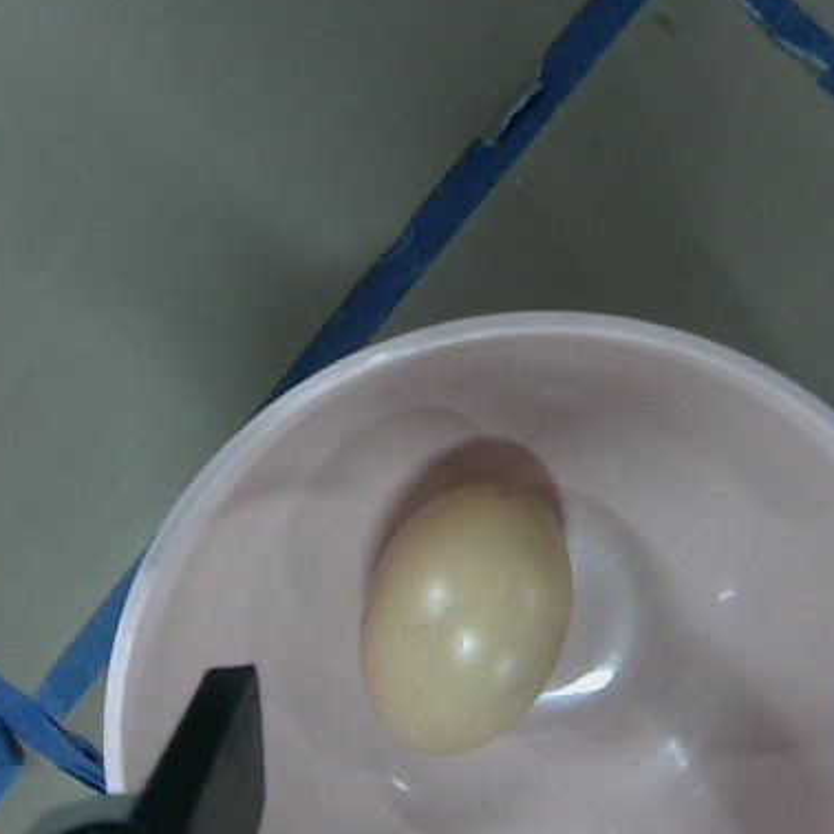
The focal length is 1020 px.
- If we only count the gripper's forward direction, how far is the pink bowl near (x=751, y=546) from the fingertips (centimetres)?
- About 5.9 centimetres.
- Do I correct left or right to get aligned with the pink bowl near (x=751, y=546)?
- Right!
